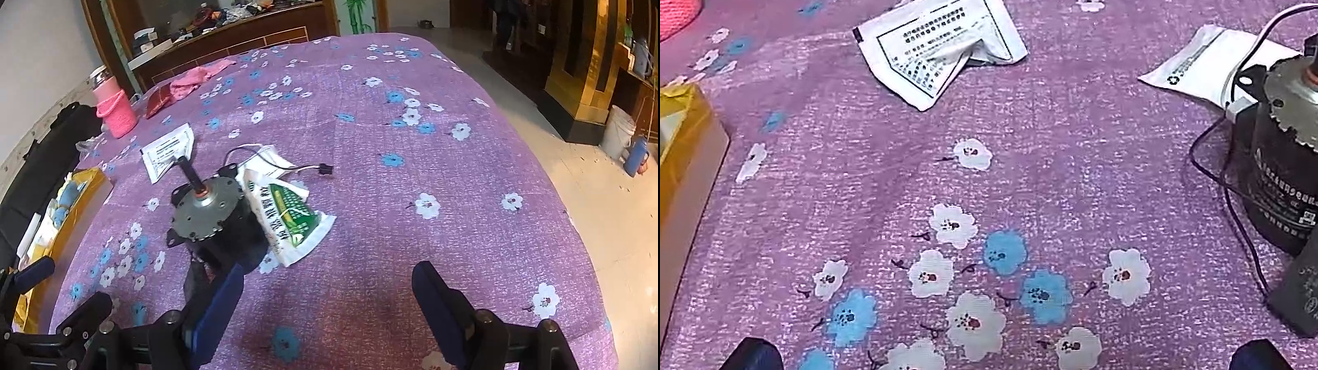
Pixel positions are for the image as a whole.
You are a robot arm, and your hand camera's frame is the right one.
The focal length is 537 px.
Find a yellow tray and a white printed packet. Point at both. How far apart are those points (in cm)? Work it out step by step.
Yellow tray: pixel (669, 194), depth ≈ 21.7 cm
White printed packet: pixel (941, 36), depth ≈ 28.6 cm
Gap in the image plane ≈ 15.0 cm
Depth gap = 28.6 − 21.7 = 6.9 cm
Total distance = √(gap in the image plane² + depth gap²) = √(15.0² + 6.9²) = 16.5 cm
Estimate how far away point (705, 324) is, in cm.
19.3
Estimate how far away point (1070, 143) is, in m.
0.237
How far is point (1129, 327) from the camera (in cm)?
17.3
